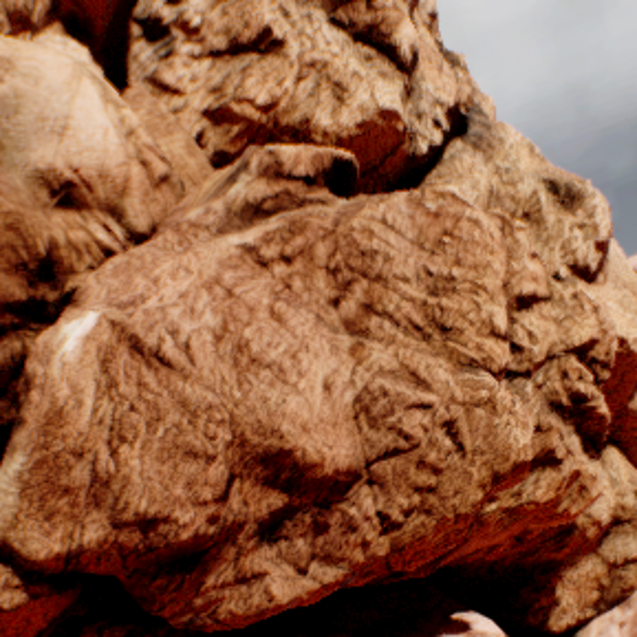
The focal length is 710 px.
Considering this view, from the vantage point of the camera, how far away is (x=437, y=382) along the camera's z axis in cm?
1369

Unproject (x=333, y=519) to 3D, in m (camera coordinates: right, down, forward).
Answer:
(0.32, 3.97, 13.50)

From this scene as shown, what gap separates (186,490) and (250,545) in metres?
1.67

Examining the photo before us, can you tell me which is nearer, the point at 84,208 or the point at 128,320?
the point at 128,320

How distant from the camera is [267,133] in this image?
64.9 feet

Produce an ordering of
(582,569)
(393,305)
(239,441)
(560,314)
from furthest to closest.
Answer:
(582,569)
(560,314)
(393,305)
(239,441)

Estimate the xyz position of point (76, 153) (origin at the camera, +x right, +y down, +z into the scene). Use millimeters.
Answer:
(-4742, -3144, 15976)

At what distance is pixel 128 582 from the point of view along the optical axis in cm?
1315

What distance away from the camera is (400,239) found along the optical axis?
50.2 feet

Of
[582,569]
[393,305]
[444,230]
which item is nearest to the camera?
[393,305]

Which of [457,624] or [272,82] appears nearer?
[457,624]

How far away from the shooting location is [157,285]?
13834 millimetres

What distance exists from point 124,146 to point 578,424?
12.1 m

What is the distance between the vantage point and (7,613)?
41.8 ft

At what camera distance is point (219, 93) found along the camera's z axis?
20.0 metres

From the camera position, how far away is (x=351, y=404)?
529 inches

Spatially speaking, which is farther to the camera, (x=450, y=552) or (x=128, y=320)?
(x=450, y=552)

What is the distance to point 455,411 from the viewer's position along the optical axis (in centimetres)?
1353

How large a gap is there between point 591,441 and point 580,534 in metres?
3.26

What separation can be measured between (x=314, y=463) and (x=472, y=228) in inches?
248

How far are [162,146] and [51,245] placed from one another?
5.55m

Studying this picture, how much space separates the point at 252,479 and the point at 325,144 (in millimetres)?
9846

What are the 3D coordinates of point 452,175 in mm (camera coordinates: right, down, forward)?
(3979, -3985, 20962)
